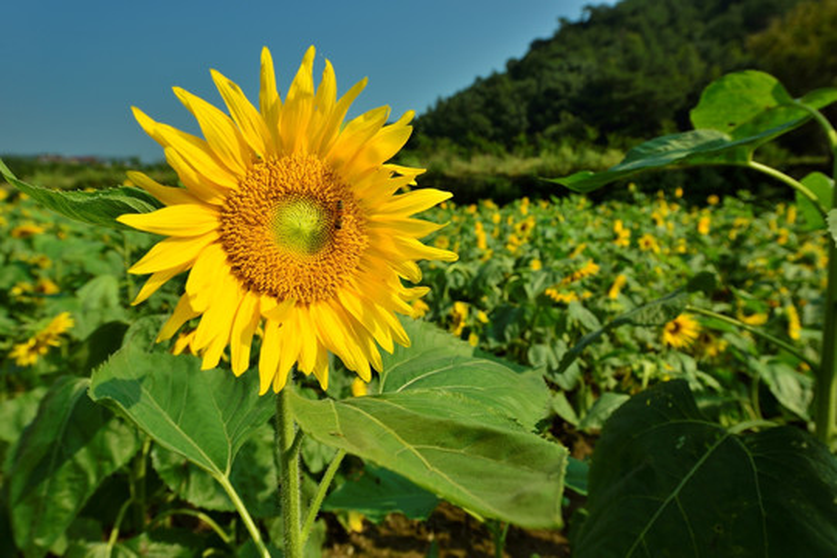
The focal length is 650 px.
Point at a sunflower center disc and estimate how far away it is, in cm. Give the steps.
Location: (293, 230)
Endpoints: (251, 168), (335, 295)
Apparent size = √((335 - 251)² + (295 - 168)²) = 152 px
True size ≈ 9.9 cm
Depth = focal length · true size / apparent size = 650 · 9.9 / 152 = 42.3 cm
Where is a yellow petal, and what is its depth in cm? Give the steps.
Location: (188, 149)
Endpoints: (132, 107), (237, 185)
Apparent size = √((237 - 132)² + (185 - 107)²) = 131 px
True size ≈ 7.6 cm
Depth = focal length · true size / apparent size = 650 · 7.6 / 131 = 37.7 cm
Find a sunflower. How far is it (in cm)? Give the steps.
Location: (287, 227)
Endpoints: (216, 72), (324, 388)
Apparent size = √((324 - 216)² + (388 - 72)²) = 334 px
True size ≈ 21.2 cm
Depth = focal length · true size / apparent size = 650 · 21.2 / 334 = 41.3 cm
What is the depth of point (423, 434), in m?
0.30
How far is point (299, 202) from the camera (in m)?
0.43
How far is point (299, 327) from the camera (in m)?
0.41
